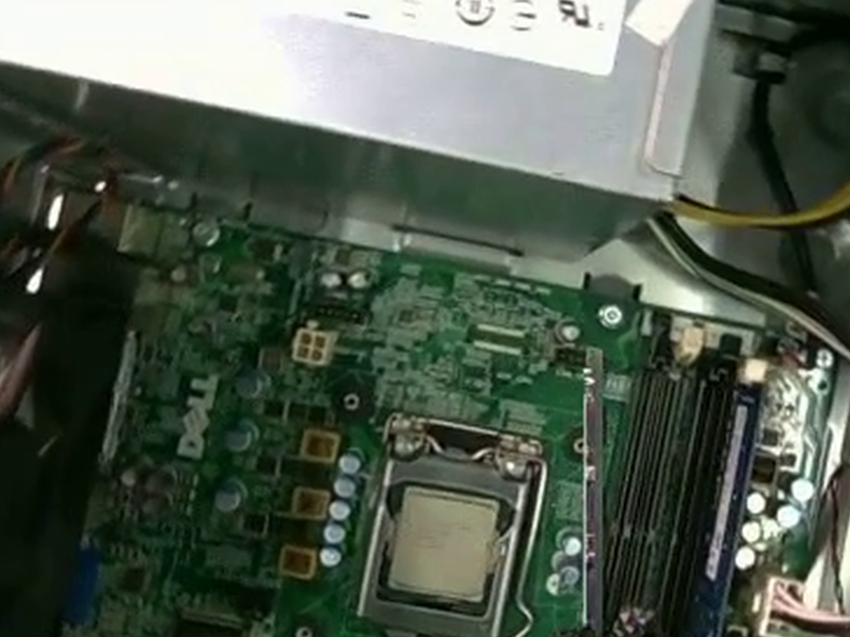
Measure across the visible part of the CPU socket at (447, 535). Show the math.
Physical size ≈ 5.0 cm
Edge pixels: (374, 523), (531, 549)
Size in the image = √((531 − 374)² + (549 − 523)²) = 159 px
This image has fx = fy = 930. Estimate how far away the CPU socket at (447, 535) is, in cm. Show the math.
Distance from the camera = focal length × physical size / size in the image = 930 × 5.0 / 159 = 29.2 cm
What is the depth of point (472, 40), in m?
0.16
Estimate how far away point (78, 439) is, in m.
0.24
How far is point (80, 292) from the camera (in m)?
0.25
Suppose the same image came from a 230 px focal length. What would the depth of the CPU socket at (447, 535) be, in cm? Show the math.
Distance from the camera = focal length × physical size / size in the image = 230 × 5.0 / 159 = 7.2 cm
